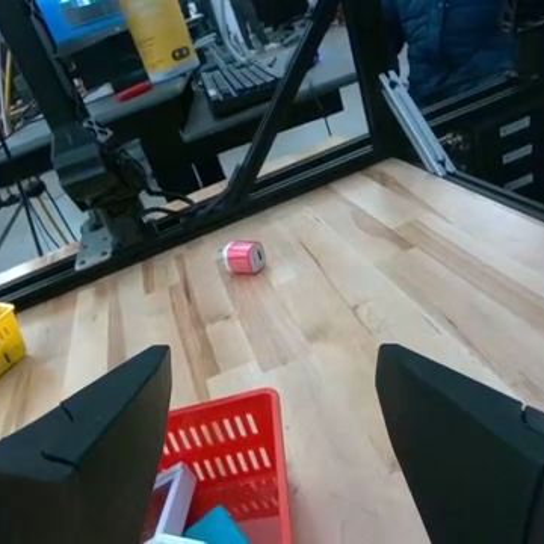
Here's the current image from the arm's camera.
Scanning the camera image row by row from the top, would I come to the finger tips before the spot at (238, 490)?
Yes.
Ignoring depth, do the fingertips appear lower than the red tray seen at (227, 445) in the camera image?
No.
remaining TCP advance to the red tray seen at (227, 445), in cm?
Roughly 14.2 centimetres.
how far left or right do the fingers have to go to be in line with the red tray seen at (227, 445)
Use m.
Left 0.014 metres.
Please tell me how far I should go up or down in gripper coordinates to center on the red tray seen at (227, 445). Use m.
Down 0.137 metres.
